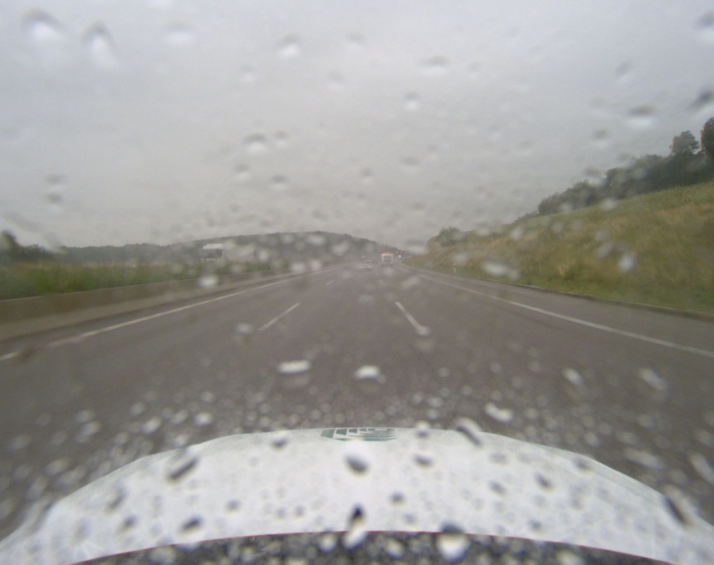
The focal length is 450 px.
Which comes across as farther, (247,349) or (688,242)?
(688,242)

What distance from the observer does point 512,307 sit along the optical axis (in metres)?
13.8

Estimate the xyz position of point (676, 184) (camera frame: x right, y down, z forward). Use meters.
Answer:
(27.99, -8.51, 39.48)

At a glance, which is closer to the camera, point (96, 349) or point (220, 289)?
point (96, 349)

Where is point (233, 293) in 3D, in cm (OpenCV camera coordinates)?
(-583, 49, 2108)

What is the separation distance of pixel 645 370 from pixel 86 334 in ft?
34.1

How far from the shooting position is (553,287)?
21.6m

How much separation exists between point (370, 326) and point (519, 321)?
348 centimetres

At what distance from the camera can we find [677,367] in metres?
6.23

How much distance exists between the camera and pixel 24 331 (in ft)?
31.1

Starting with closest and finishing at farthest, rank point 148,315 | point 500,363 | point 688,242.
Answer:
point 500,363
point 148,315
point 688,242

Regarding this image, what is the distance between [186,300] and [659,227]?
22.8m

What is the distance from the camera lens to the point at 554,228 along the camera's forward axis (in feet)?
118

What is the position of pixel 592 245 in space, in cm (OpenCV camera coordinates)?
(1390, -216, 2671)

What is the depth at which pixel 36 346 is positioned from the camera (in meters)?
8.42

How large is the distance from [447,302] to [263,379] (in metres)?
10.9

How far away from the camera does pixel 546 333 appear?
8.98 meters

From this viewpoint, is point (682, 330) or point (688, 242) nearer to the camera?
point (682, 330)

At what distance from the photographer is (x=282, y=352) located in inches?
302

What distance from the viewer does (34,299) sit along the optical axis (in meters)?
9.97

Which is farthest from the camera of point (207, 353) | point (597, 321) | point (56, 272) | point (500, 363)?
point (56, 272)

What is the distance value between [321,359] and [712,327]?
27.3ft

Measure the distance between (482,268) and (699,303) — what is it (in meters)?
30.3
